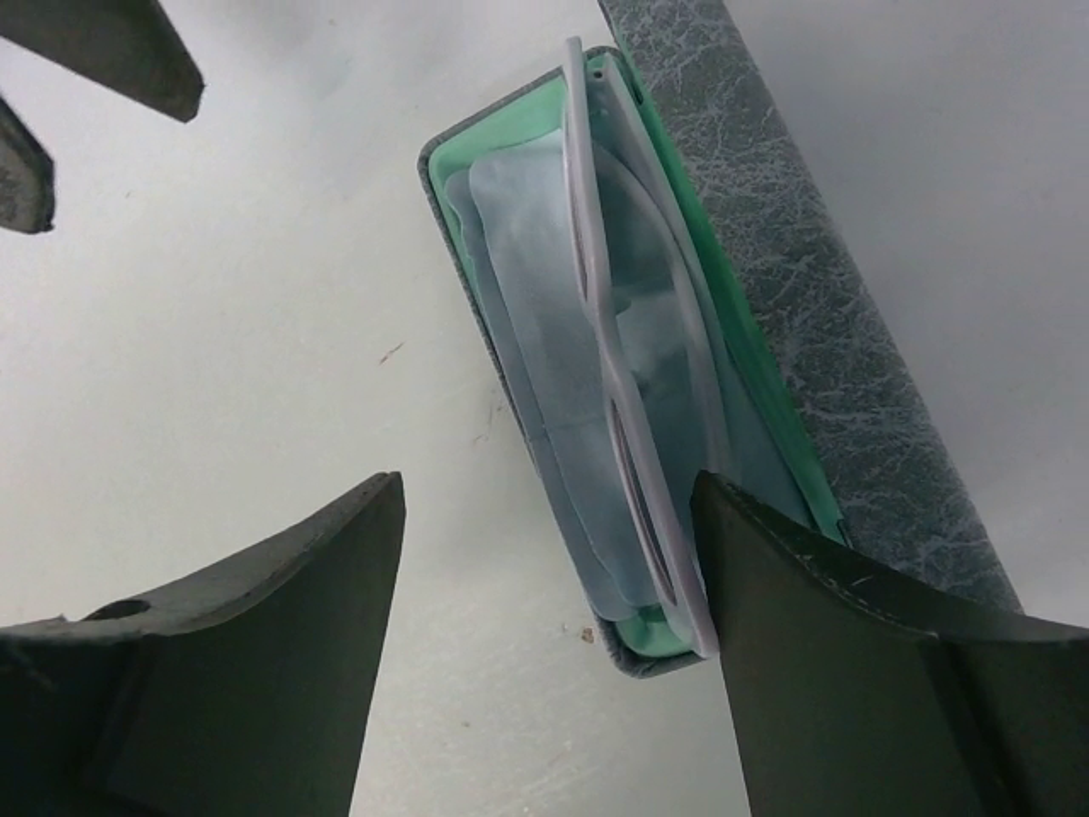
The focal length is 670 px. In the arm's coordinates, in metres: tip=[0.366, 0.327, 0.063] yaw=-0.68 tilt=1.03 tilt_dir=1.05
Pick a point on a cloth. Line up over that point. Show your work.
Cloth: at (519, 307)
Spot straight below the gripper: (573, 489)
Error right in the picture ≈ -0.015 m
Error up in the picture ≈ 0.050 m
Picture right, in the arm's axes = (cos(yaw), sin(yaw)) = (cos(-0.68), sin(-0.68)) = (0.778, -0.629)
Picture up, in the arm's axes = (-sin(yaw), cos(yaw)) = (0.629, 0.778)
Move = error right × picture right + error up × picture up = -0.015 × (0.778, -0.629) + 0.050 × (0.629, 0.778) = (0.020, 0.048) m
Goal = tip + move = (0.366, 0.327) + (0.020, 0.048) = (0.386, 0.375) m
Distance to move = √(0.020² + 0.048²) = 0.052 m
Lined up to begin with (within 0.02 m)? 0.052 ≥ 0.02, so no
